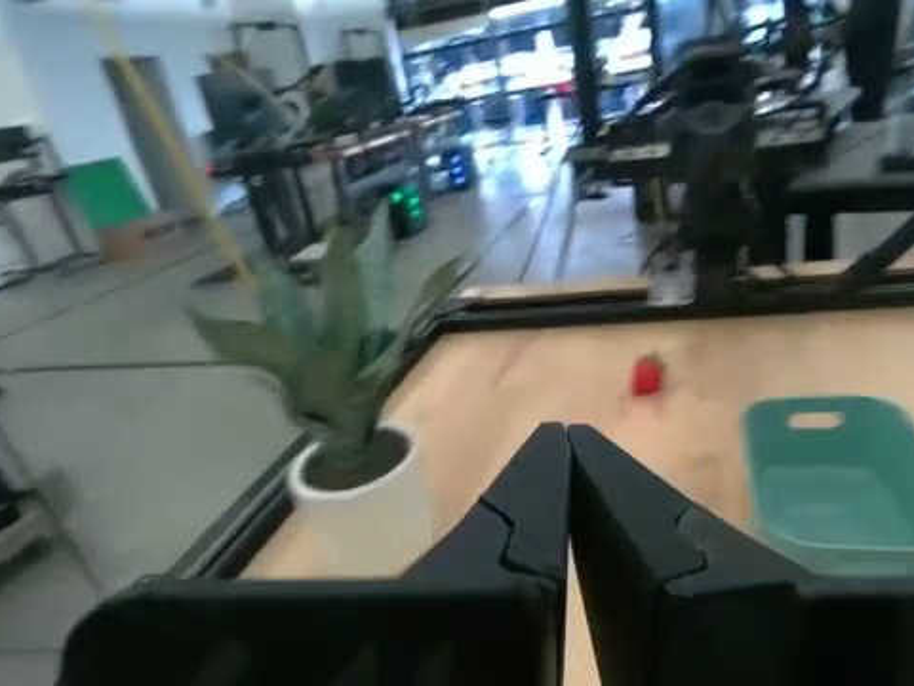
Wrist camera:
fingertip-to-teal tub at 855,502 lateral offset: right 219 mm
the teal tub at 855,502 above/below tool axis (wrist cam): down 183 mm
